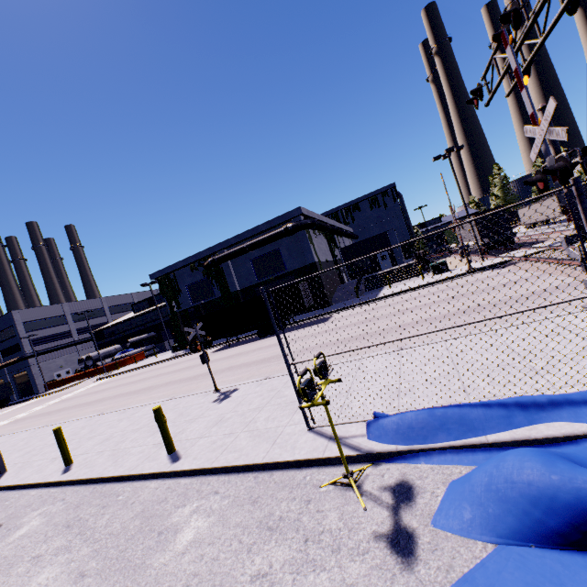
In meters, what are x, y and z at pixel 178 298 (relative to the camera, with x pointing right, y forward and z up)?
(-14.93, 38.06, -0.65)

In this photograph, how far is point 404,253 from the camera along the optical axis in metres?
55.6

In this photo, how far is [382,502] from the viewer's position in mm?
3848

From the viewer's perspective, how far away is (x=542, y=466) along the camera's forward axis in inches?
115

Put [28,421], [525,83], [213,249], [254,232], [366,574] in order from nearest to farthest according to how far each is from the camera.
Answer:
1. [366,574]
2. [525,83]
3. [28,421]
4. [254,232]
5. [213,249]

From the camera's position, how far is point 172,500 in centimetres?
548

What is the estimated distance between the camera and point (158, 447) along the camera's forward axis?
7.93 meters

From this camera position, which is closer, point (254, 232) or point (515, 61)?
point (515, 61)

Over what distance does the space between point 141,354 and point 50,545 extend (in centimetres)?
4740

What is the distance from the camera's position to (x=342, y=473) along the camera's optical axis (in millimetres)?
4348

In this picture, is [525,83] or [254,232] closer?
[525,83]

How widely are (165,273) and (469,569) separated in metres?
38.9

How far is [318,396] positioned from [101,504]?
18.8 ft

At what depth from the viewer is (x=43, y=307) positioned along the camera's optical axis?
5528 cm

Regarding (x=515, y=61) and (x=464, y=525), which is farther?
(x=515, y=61)

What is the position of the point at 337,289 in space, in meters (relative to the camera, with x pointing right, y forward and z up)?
(5.53, 36.47, 0.51)

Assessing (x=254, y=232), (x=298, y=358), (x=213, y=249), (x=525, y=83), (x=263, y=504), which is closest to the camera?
(x=263, y=504)

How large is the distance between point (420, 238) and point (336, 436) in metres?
3.41

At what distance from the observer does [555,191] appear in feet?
13.8

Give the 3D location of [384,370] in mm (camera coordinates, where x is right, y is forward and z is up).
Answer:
(2485, 7992, -2085)

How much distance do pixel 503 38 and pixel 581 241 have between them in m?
7.18

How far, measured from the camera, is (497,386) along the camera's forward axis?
5.36 m

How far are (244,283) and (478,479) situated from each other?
32.2 meters
